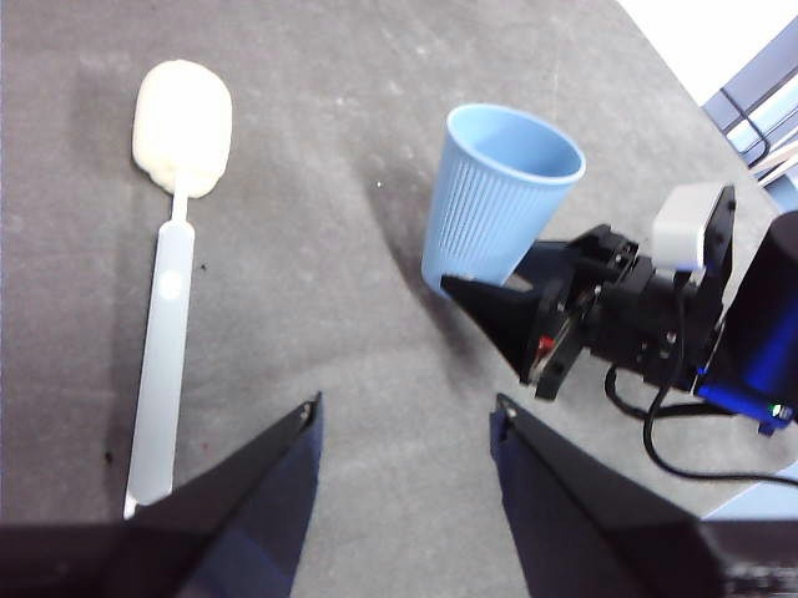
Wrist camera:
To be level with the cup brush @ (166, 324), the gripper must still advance 15.4 centimetres.
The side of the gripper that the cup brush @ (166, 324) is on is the left.
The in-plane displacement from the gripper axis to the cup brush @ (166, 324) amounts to 12.4 centimetres to the left and 4.2 centimetres down.
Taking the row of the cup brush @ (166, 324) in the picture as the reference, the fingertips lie below it.
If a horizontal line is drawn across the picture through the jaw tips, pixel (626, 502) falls below it.
